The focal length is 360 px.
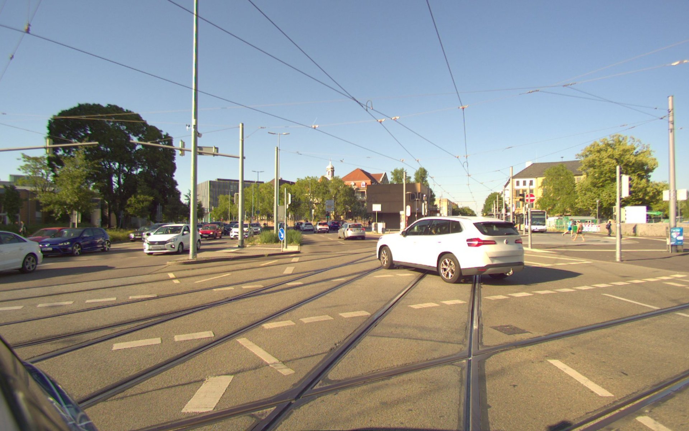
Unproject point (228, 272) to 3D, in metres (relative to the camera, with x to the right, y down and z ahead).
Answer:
(-3.54, 1.81, 11.39)

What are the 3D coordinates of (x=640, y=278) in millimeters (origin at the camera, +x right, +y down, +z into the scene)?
(8533, 1756, 10133)

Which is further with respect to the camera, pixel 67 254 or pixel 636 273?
pixel 67 254

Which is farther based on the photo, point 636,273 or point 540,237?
point 636,273

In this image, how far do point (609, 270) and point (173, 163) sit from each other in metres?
61.6

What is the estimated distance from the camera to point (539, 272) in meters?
8.03

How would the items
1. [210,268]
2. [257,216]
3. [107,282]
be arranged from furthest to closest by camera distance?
[257,216]
[210,268]
[107,282]

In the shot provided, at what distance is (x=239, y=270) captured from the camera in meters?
11.9

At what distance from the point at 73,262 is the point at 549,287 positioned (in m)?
19.2

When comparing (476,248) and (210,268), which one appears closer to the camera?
(476,248)

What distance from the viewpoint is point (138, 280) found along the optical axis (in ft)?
32.1

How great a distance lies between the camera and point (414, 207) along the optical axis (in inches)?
2298

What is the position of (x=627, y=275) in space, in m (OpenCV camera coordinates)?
(8.46, 1.75, 10.50)

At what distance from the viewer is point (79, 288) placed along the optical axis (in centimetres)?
860

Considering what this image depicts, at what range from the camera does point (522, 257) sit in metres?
7.81

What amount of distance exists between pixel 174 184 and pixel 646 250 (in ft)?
200

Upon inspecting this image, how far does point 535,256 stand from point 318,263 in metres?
8.13

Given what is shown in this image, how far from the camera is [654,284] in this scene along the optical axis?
898cm

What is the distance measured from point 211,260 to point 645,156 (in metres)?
97.3

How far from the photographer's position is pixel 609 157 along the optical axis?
258ft

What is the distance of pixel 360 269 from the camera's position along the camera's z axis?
39.9 ft

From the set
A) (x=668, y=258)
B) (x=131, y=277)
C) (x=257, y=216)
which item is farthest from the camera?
(x=257, y=216)

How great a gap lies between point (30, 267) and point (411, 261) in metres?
12.2
